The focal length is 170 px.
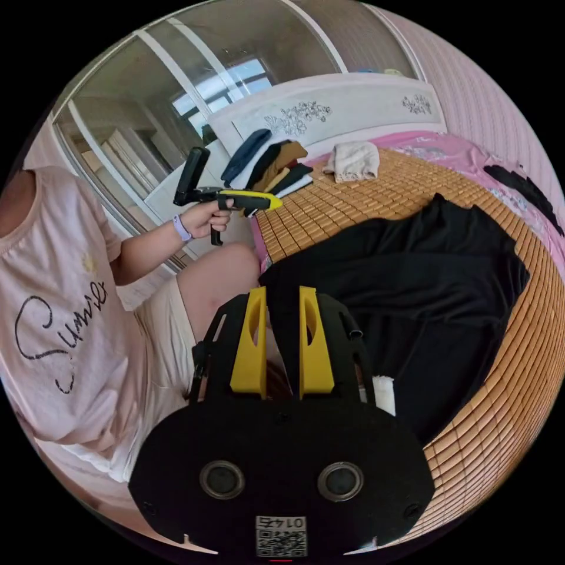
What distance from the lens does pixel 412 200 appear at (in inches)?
12.18

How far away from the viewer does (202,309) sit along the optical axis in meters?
0.321

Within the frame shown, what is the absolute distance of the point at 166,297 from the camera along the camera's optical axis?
11.75 inches

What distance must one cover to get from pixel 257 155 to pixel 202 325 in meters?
0.531

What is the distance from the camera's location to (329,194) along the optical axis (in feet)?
1.500

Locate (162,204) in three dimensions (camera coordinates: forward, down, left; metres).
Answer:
(0.832, -0.560, 0.794)

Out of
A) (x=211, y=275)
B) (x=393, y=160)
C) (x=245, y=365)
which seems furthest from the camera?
(x=393, y=160)

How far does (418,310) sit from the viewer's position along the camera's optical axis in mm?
189

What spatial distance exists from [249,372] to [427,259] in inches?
12.25

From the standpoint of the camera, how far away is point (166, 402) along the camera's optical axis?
19.6 centimetres

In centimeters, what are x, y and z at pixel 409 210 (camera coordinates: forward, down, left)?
(29.7, -18.8, -29.8)

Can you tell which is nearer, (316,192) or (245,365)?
(245,365)

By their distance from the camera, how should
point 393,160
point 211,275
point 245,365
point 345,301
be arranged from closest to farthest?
point 245,365 → point 345,301 → point 211,275 → point 393,160

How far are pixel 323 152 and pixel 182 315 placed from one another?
984 millimetres

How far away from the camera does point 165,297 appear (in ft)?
0.978

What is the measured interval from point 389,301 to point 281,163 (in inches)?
20.66

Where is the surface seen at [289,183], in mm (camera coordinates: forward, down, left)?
(537, -392, -24)

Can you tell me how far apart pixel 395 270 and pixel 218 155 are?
3.399ft

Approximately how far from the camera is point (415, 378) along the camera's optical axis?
0.485 feet

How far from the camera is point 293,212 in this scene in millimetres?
476

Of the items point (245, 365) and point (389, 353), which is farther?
point (389, 353)

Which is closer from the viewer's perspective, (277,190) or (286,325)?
(286,325)

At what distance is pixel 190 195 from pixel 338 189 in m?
0.432
